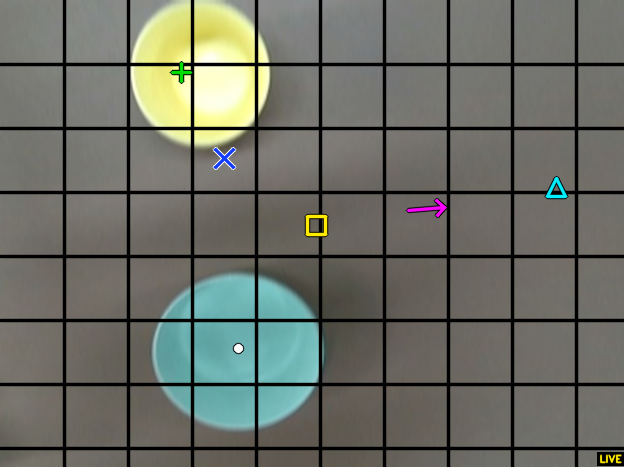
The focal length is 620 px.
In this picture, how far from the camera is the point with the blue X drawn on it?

It's roughly 0.442 m from the lens.

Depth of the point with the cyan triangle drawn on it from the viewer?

The point with the cyan triangle drawn on it sits about 0.468 m away.

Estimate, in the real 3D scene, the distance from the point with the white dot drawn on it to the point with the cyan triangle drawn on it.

Estimated: 0.265 m.

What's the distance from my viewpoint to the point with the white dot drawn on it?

About 0.478 m.

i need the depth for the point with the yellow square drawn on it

0.459 m, roughly.

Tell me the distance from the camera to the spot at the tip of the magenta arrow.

About 0.465 m from the camera.

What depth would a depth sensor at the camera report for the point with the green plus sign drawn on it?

I'd say 0.423 m.

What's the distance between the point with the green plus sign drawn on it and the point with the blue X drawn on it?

I get 0.064 m.

